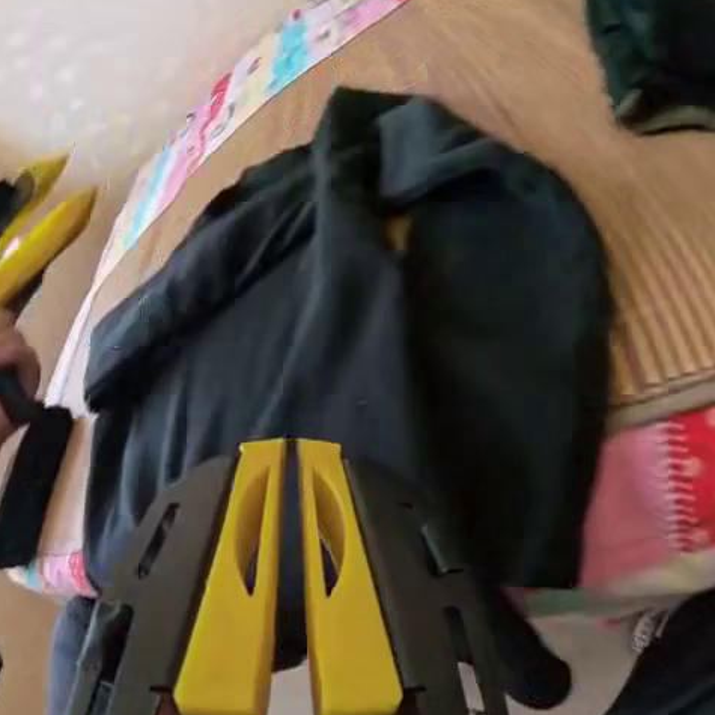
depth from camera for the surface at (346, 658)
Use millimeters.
57 mm

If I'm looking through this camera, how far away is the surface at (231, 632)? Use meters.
0.058 m

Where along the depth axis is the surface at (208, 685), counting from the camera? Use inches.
1.9 in

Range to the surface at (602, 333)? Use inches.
7.7 in

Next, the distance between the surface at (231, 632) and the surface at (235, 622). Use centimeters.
0.2 cm

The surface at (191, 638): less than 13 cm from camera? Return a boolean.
true

